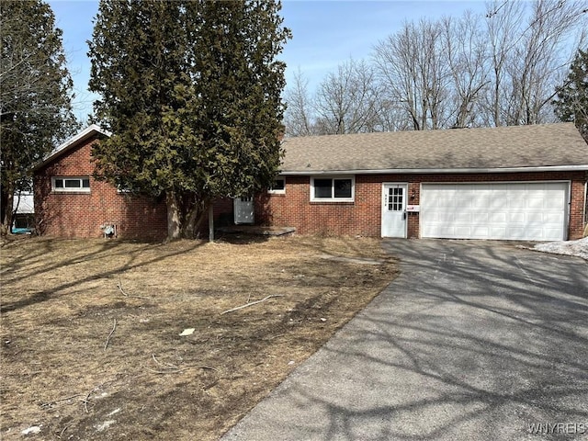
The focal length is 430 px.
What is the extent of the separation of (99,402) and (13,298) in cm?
427

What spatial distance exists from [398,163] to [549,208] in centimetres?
472

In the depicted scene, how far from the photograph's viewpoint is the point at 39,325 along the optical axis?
5.11 m

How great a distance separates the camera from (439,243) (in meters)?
13.2

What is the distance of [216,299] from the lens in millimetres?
6355

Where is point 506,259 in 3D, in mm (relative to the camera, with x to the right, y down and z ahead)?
(4888, 897, 9977)

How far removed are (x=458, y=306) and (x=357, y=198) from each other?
30.5 ft

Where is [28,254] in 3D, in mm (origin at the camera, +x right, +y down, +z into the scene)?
(-6984, 905, 11398)

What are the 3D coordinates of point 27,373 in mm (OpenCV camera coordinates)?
(-2313, 1326, 3762)

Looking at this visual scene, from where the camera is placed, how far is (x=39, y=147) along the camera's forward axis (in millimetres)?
15438

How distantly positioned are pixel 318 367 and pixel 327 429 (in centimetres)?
100

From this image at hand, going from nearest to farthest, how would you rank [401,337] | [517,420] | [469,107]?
[517,420]
[401,337]
[469,107]

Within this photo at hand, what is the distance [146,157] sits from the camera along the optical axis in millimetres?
10617

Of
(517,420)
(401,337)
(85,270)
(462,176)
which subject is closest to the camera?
(517,420)

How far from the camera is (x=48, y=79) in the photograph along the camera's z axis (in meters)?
14.1

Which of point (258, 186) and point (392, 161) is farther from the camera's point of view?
point (392, 161)

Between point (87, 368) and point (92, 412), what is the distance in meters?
0.87

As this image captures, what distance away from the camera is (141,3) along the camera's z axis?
35.0 feet

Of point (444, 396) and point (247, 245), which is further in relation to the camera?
point (247, 245)

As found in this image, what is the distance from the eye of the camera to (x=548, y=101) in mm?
27109

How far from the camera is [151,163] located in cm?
1021

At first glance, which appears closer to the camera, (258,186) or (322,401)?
(322,401)

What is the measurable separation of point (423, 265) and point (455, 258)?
1.42m
